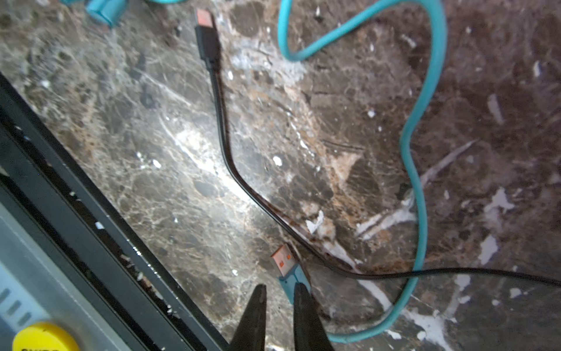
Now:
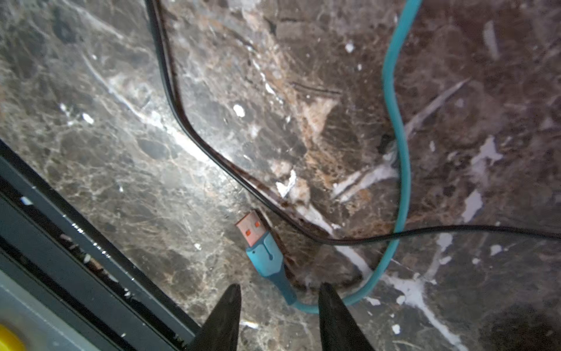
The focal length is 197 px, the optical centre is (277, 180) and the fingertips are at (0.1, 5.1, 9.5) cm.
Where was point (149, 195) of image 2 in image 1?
[198, 226]
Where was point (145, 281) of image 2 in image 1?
[186, 300]
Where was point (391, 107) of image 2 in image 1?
[407, 160]
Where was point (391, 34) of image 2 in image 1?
[407, 103]
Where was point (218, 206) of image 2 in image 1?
[254, 238]
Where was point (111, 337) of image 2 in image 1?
[152, 350]
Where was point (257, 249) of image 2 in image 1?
[289, 279]
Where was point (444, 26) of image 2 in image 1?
[453, 97]
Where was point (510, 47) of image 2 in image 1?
[514, 115]
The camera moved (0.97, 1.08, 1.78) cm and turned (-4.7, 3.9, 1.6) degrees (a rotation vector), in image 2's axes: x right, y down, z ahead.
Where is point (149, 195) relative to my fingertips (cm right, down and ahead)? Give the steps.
Match in image 1: (198, 226)
Lens distortion: small
Corrected for the turn = (198, 226) rotated by (4.7, -3.9, -1.6) degrees = (185, 213)
Disparity in x = 185 - 149 = 36 px
Pixels from centre = 185 - 277 = -92 px
Depth = (focal length * move right - pixels from centre * move ahead) / disparity = (197 * 0.97 - (-92) * 1.78) / 36 = (191.09 - (-163.76)) / 36 = 354.85 / 36 = 9.9 cm
Right of the camera = (x - centre x) * depth / focal length = (149 - 277) * 9.9 / 197 = -6.4 cm
Down from the camera = (y - centre y) * depth / focal length = (195 - 180) * 9.9 / 197 = 0.8 cm
Offset = (right, down, depth) - fingertips = (-6.4, 0.8, 9.9) - (0.1, 5.1, 9.5) = (-6.5, -4.3, 0.4) cm
Between the fingers? no
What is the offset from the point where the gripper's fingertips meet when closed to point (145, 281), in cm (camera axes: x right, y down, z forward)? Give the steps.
Match in image 1: (186, 300)
Lens distortion: small
Corrected for the turn = (186, 300) rotated by (4.7, -3.9, -1.6) degrees = (177, 285)
Disparity in x = 177 - 145 = 32 px
Pixels from centre = 177 - 277 = -100 px
Depth = (focal length * move right - pixels from centre * move ahead) / disparity = (197 * 0.97 - (-100) * 1.78) / 32 = (191.09 - (-178)) / 32 = 369.09 / 32 = 11.5 cm
Right of the camera ≈ -7.8 cm
Down from the camera ≈ 5.5 cm
Offset = (right, down, depth) - fingertips = (-7.8, 5.5, 11.5) - (0.1, 5.1, 9.5) = (-7.9, 0.4, 2.0) cm
Between the fingers? no
